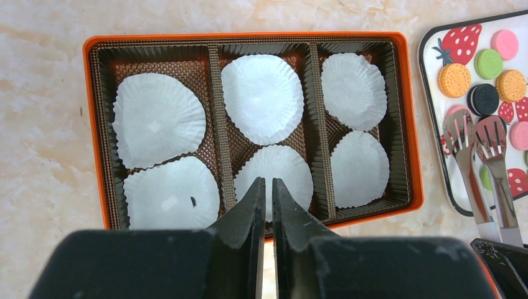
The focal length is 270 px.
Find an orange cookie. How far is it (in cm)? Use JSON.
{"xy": [453, 76], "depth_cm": 36.9}
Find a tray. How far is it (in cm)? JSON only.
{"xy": [512, 21], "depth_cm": 40.3}
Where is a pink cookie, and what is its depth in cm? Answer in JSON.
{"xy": [505, 43], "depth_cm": 40.0}
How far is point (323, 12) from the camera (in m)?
0.335
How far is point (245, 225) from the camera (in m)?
0.081
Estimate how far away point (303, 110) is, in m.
0.310
